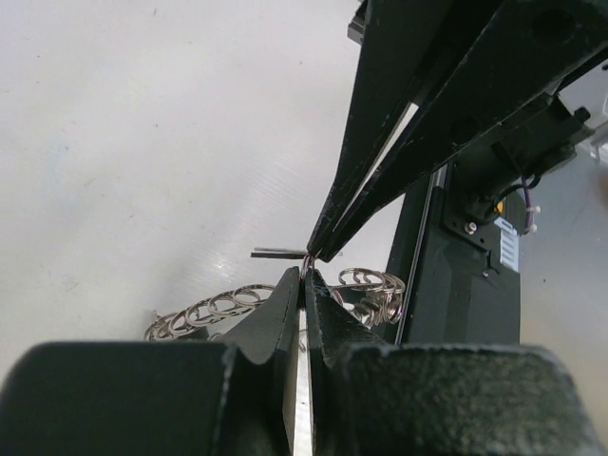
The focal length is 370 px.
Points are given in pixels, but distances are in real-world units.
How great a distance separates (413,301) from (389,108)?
0.29m

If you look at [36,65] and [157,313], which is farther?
[36,65]

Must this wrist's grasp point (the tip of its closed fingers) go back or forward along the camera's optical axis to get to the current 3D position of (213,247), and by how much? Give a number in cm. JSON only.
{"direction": "forward", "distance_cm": 16.4}

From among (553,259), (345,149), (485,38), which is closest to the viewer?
(485,38)

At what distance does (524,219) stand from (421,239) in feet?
0.62

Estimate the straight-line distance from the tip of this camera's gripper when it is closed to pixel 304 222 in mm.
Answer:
214

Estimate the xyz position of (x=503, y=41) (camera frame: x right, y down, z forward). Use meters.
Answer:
(0.044, -0.043, 0.082)

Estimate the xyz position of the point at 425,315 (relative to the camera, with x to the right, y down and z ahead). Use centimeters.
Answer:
(11.7, 8.0, 36.5)

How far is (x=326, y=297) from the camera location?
0.364 ft

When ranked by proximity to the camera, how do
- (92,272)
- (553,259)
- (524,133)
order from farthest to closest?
1. (553,259)
2. (524,133)
3. (92,272)

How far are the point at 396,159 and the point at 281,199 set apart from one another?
24.9 cm

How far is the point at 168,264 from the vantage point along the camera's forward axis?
29.3 centimetres

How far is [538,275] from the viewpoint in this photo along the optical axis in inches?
17.90

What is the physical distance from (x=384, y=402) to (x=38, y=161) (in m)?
0.34

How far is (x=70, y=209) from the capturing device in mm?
283

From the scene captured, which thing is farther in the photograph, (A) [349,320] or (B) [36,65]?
(B) [36,65]

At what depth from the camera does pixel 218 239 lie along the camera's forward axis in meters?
0.32

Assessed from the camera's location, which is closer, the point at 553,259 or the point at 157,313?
the point at 157,313

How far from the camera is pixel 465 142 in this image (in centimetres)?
10.6

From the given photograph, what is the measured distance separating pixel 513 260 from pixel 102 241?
0.44 m

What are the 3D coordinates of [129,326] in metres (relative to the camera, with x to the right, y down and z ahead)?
(-0.125, 0.066, 0.263)

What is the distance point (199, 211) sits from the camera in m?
0.32

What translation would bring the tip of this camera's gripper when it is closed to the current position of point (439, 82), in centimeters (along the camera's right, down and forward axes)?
(3.8, -5.9, -4.8)

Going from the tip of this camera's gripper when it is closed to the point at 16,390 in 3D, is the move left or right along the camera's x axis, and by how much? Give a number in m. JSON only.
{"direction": "left", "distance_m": 0.023}

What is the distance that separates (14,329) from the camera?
23.6 cm

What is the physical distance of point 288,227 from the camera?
35.1cm

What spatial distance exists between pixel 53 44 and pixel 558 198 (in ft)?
2.16
